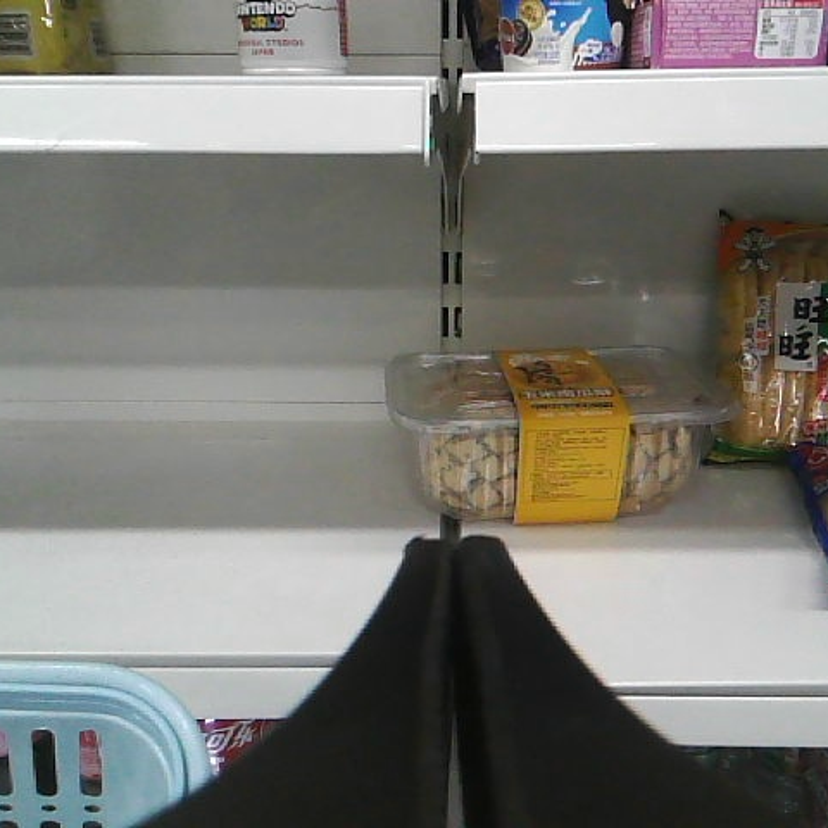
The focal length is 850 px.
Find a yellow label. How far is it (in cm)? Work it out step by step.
Position in the image: (575, 414)
Edge pixels: (520, 440), (628, 428)
Span in pixels = √((628 - 520)² + (440 - 428)²) = 109 px
Physical span ≈ 7.1 cm
Depth = focal length · physical span / span in pixels = 850 · 7.1 / 109 = 55.4 cm
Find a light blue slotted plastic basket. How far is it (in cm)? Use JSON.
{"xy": [37, 706], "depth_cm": 30.9}
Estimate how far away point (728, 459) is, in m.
0.69
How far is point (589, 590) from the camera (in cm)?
51.9
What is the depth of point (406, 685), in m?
0.08
